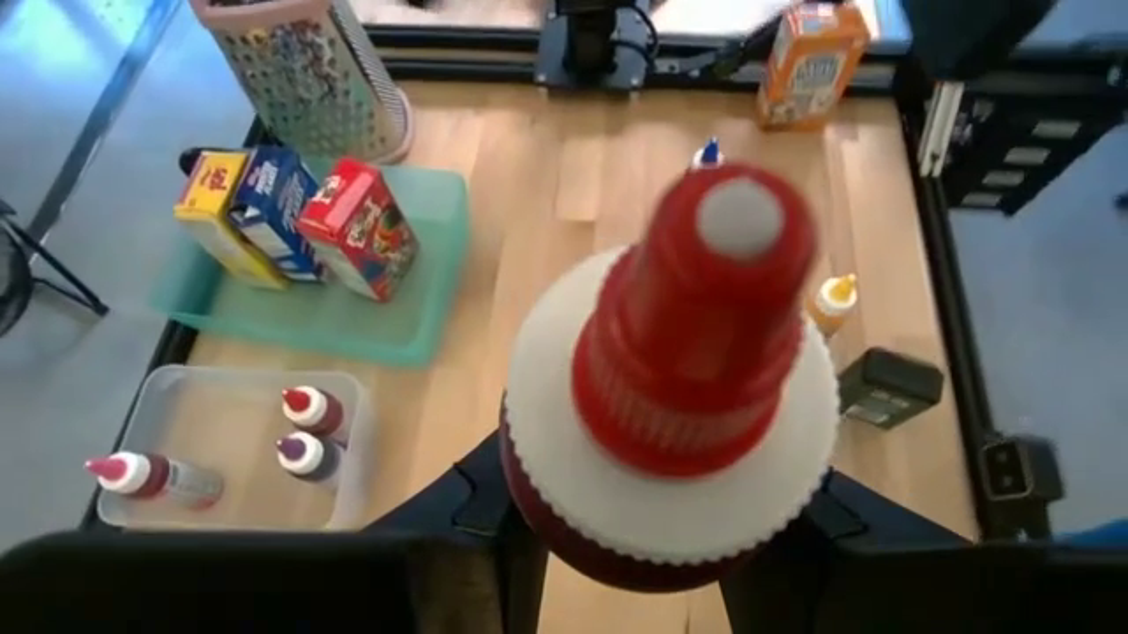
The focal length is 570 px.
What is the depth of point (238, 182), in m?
0.479
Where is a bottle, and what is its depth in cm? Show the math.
Pixel: (143, 476)
Edges: (85, 466), (222, 489)
Apparent span = √((222 − 85)² + (489 − 466)²) = 139 px
Actual span ≈ 11.0 cm
Depth = focal length × actual span / apparent span = 570 × 11.0 / 139 = 45.1 cm
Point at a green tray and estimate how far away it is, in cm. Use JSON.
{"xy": [314, 317], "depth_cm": 55.9}
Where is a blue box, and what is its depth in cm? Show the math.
Pixel: (275, 191)
Edges: (269, 146), (277, 267)
Apparent span = √((277 − 269)² + (267 − 146)²) = 121 px
Actual span ≈ 10.8 cm
Depth = focal length × actual span / apparent span = 570 × 10.8 / 121 = 50.9 cm
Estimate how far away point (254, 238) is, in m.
0.490
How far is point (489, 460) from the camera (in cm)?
7.7
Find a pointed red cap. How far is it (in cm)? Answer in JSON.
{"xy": [730, 256], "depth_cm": 4.1}
